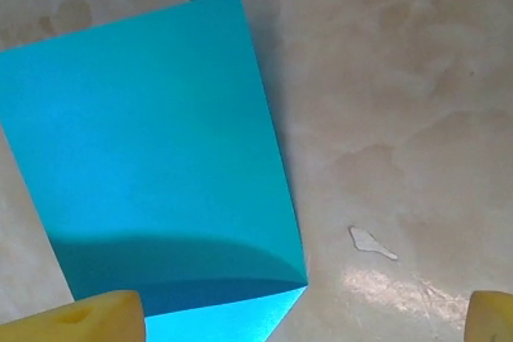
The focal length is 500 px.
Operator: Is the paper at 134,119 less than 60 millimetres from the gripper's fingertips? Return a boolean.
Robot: false
